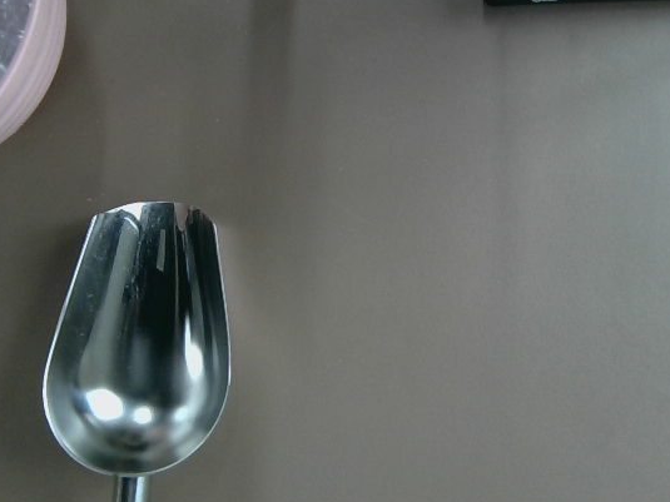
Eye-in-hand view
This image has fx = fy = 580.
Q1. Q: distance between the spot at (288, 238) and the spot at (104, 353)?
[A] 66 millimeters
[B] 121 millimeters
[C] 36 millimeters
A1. [B]

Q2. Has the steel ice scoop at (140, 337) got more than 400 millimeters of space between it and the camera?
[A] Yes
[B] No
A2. [B]

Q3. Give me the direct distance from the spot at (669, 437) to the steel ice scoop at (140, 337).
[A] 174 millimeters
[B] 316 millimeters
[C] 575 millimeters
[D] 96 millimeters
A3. [B]

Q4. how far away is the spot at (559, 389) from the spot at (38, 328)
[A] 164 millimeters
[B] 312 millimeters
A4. [B]

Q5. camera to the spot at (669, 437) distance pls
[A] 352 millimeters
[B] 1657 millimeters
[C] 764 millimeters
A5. [A]

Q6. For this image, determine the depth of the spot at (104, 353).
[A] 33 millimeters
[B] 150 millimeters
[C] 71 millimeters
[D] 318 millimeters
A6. [D]

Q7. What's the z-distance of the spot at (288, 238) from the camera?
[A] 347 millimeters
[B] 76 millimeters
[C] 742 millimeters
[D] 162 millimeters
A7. [A]

